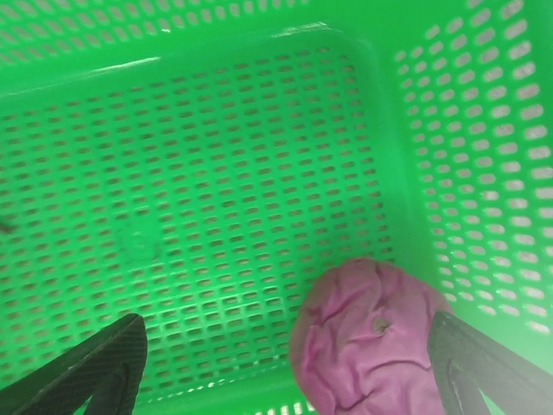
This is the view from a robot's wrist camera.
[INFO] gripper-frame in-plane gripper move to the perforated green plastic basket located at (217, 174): 3.8 cm left; 0.8 cm up
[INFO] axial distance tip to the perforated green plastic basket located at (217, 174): 10.5 cm
